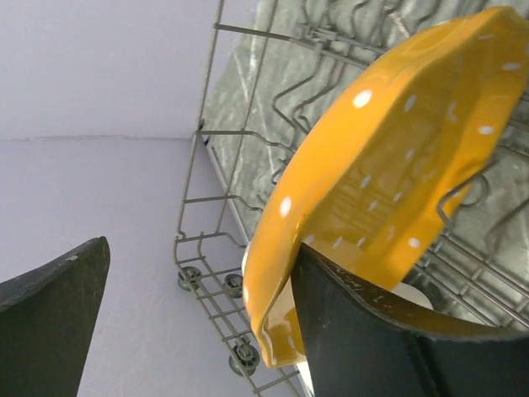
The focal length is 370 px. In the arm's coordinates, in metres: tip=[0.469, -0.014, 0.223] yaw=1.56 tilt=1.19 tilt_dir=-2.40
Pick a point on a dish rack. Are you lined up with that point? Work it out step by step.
Dish rack: at (491, 274)
Going straight down, the gripper lands at: (447, 213)
Error right in the image: about 0.023 m
Error up in the image: about -0.039 m
Image right, in the arm's axes = (cos(yaw), sin(yaw)) = (cos(1.56), sin(1.56)) = (0.011, 1.000)
Image up, in the arm's axes = (-sin(yaw), cos(yaw)) = (-1.000, 0.011)
Move = error right * image right + error up * image up = 0.023 * (0.011, 1.000) + (-0.039) * (-1.000, 0.011) = (0.039, 0.023) m
Target = tip + move = (0.469, -0.014) + (0.039, 0.023) = (0.508, 0.009) m
Length of the move = sqrt(0.039^2 + 0.023^2) = 0.045 m
Lined up (within 0.02 m)? 0.045 >= 0.02, so no
